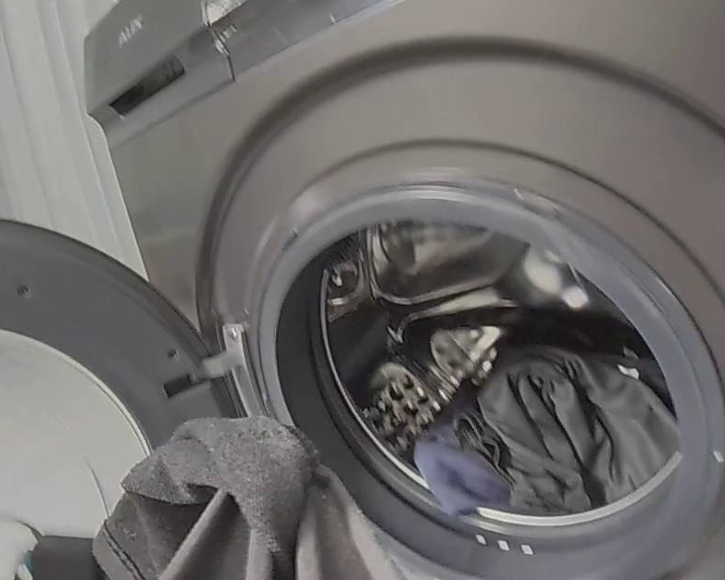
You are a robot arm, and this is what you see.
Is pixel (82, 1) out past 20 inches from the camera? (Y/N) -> Y
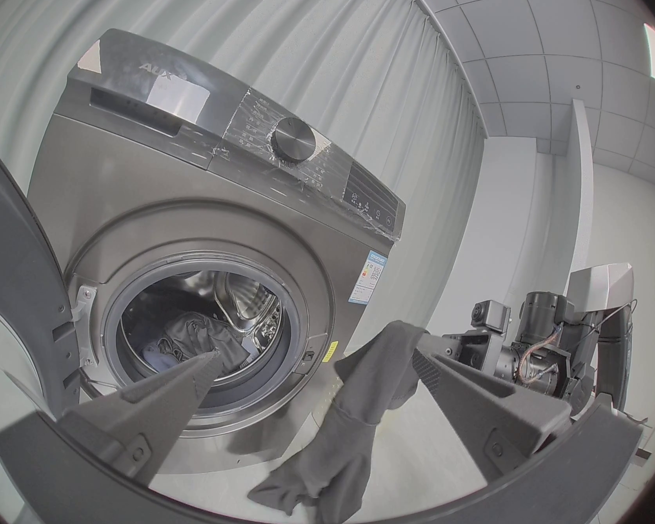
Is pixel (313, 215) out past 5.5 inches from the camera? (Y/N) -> Y
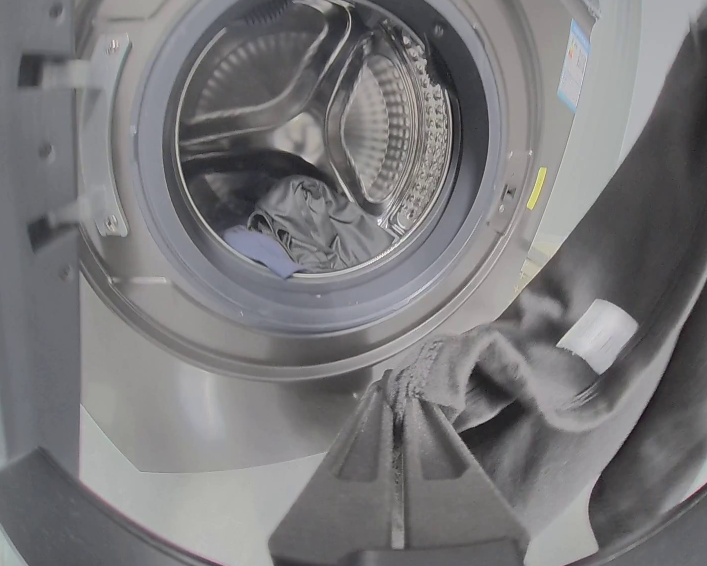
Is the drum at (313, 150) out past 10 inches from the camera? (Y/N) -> Y
